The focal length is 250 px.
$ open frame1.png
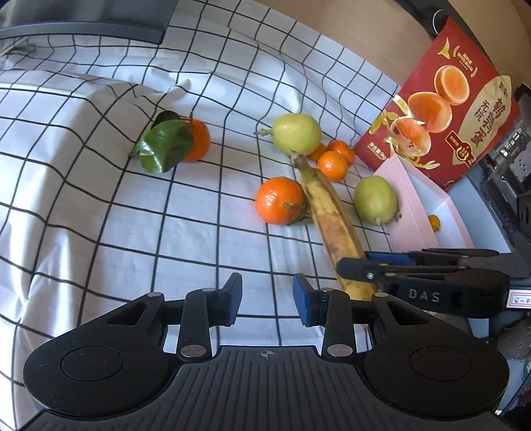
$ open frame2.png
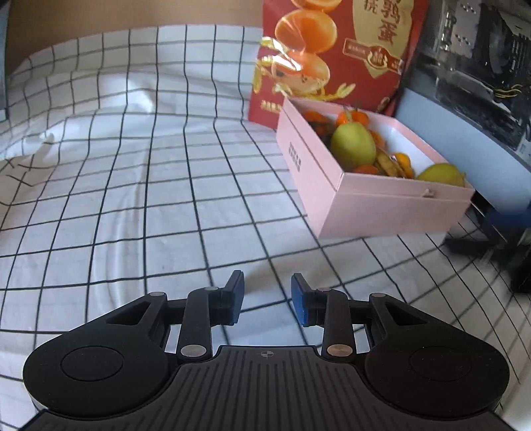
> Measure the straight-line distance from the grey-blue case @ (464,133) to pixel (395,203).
Close to 23.8 centimetres.
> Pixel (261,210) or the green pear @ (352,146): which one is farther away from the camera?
The green pear @ (352,146) is farther.
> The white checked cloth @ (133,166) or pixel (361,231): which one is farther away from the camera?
The white checked cloth @ (133,166), I'd say.
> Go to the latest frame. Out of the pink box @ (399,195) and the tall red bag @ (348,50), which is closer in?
The pink box is nearer the lens.
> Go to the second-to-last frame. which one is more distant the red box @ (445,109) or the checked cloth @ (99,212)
The farther one is the red box.
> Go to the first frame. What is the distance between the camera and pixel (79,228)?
14.4 centimetres, roughly.
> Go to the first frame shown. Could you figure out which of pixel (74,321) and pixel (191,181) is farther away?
I'd go with pixel (191,181).
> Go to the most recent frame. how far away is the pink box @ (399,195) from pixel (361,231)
Best guess: 4.8 centimetres.
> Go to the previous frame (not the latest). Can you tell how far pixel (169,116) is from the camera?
Maybe 19.1 centimetres.
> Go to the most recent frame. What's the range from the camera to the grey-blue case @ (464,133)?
It's roughly 27.4 centimetres from the lens.
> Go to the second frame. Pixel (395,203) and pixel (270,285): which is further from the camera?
Pixel (395,203), I'd say.
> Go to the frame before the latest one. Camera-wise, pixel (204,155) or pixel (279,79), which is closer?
Pixel (204,155).
